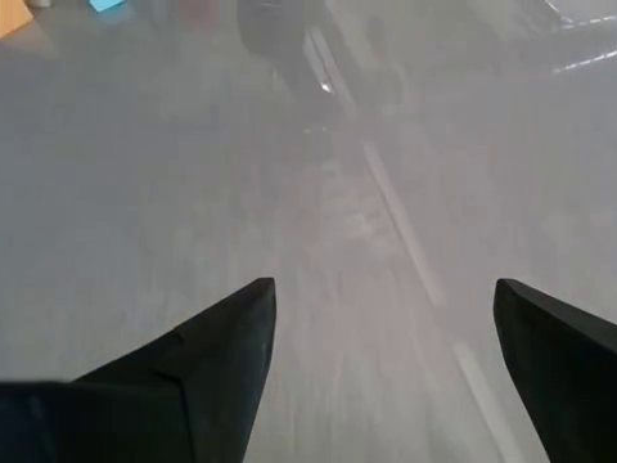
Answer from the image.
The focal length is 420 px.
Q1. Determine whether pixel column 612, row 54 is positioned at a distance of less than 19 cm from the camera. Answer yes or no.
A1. no

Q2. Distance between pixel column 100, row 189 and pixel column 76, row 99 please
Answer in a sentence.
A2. In the real scene, pixel column 100, row 189 and pixel column 76, row 99 are separated by 10.2 cm, point to point.

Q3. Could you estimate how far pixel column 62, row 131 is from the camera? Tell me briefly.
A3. Pixel column 62, row 131 is at a depth of 30.9 cm.

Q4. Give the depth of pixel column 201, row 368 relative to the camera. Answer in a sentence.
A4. The distance between the lens and pixel column 201, row 368 is 6.4 cm.

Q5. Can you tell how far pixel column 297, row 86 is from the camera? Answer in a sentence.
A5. Along the camera's viewing axis, pixel column 297, row 86 is 30.2 cm out.

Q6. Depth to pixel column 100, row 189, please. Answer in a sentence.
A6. The range from the camera to pixel column 100, row 189 is 27.2 cm.

